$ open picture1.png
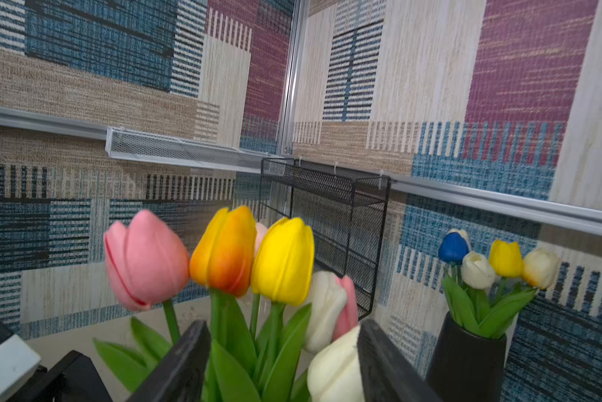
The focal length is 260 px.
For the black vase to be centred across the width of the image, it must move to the left.
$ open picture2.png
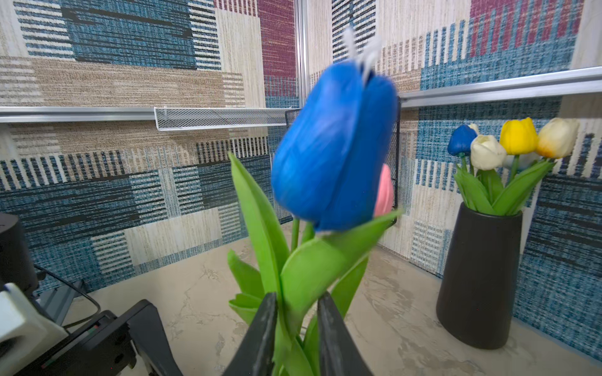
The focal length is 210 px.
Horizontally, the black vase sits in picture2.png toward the right.
